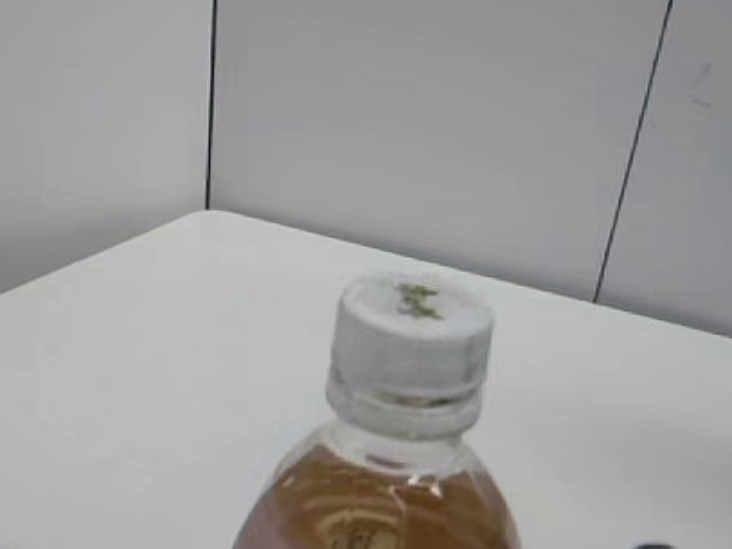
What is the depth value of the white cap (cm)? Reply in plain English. Around 15.1 centimeters.
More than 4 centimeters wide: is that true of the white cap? nope
